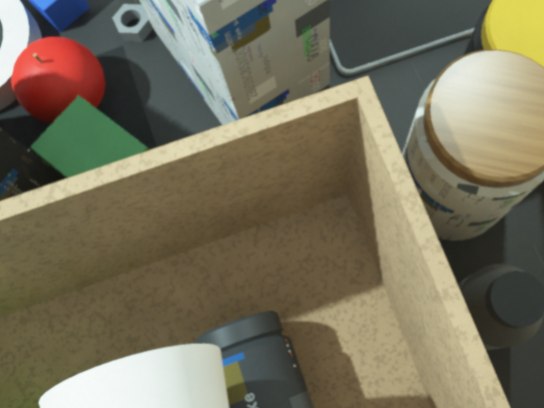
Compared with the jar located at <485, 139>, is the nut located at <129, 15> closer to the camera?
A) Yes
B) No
B)
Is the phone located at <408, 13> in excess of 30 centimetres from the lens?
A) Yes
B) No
A)
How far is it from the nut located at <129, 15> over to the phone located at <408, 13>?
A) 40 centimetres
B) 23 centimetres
B)
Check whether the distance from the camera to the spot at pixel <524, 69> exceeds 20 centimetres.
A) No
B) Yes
B)
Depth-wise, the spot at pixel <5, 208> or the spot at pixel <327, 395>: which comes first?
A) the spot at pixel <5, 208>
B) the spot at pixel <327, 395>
A)
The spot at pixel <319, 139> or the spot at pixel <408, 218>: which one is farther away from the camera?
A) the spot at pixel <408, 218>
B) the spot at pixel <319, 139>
B)
